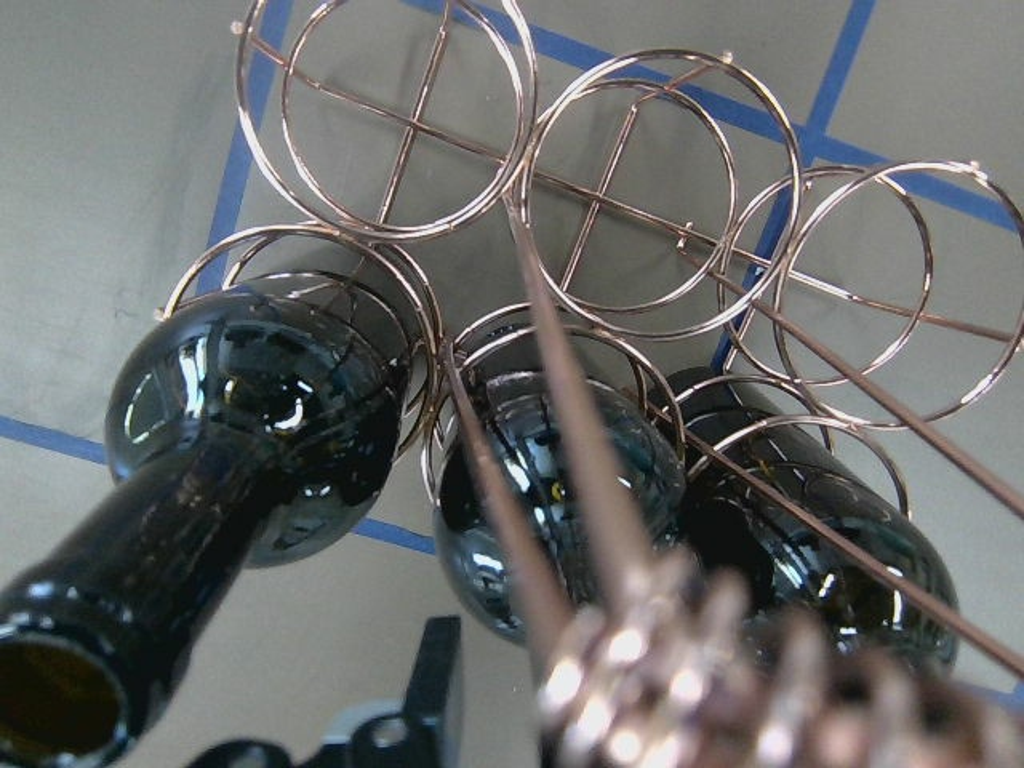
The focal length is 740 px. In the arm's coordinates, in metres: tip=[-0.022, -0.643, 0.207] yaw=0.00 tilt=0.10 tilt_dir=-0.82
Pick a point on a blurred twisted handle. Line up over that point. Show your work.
Blurred twisted handle: at (672, 672)
Going straight down, the gripper lands at: (512, 426)
Gap right in the image ≈ 0.012 m
Gap up in the image ≈ 0.016 m, after correcting for the viewing angle (in raw pixels, the point is below the landing spot)
Image right, in the arm's axes = (cos(yaw), sin(yaw)) = (cos(0.00), sin(0.00)) = (1.000, 0.000)
Image up, in the arm's axes = (-sin(yaw), cos(yaw)) = (0.000, 1.000)
Move = gap right * image right + gap up * image up = 0.012 * (1.000, 0.000) + 0.016 * (0.000, 1.000) = (0.012, 0.016) m
Goal = tip + move = (-0.022, -0.643) + (0.012, 0.016) = (-0.010, -0.627) m
Distance to move = sqrt(0.012^2 + 0.016^2) = 0.02000 m
Lined up before the move (within 0.02 m)? 0.02000 >= 0.02, so no
